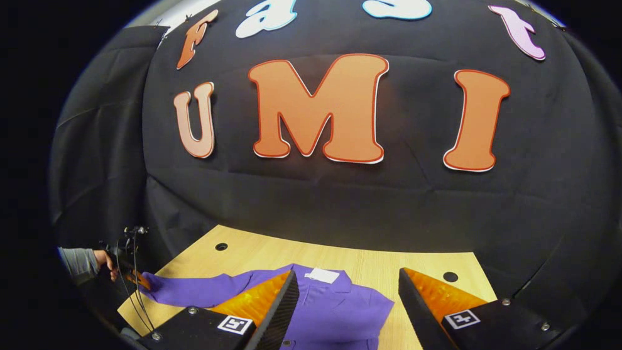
Give the depth of the purple ribbed garment at pixel x=333, y=328 relative to the camera. Roughly is fine. Write numbers in words.
three hundred thirty-two millimetres
Which has more distance from the camera: the spot at x=223, y=61 or the spot at x=288, y=246?
the spot at x=288, y=246
If I drew a straight line from the purple ribbed garment at pixel x=333, y=328 to the wooden table at pixel x=421, y=265, how long would it be? Roughly is fine. Write numbers in words.
three hundred ninety-nine millimetres
How much further from the lens than the spot at x=446, y=176 is the spot at x=180, y=156? Roughly is fine. Write numbers in words.
two hundred seventy-eight millimetres
